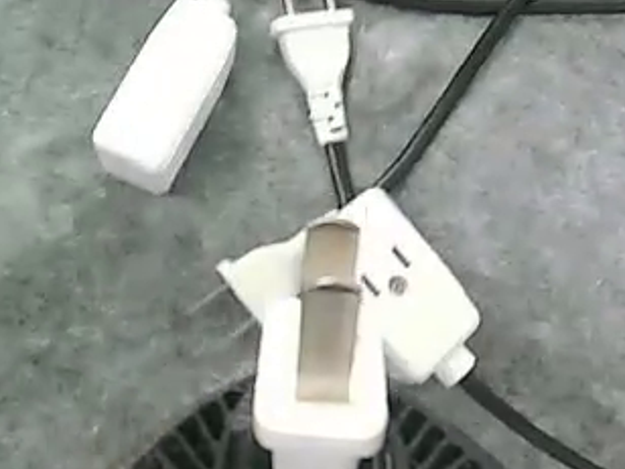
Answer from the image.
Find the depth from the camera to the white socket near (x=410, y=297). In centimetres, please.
That's 24.2 cm.
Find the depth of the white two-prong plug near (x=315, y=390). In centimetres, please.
That's 12.1 cm.
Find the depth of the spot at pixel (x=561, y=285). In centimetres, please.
That's 27.6 cm.
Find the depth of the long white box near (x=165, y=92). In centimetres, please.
That's 24.5 cm.
